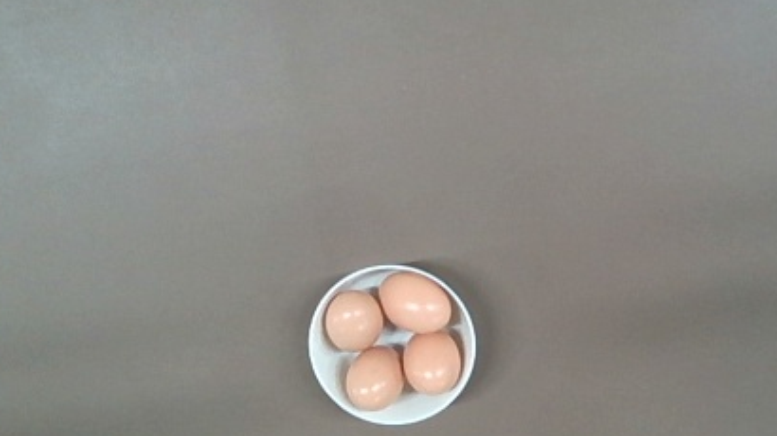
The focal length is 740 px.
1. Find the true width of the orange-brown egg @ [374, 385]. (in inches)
I'd put it at 1.6 inches.
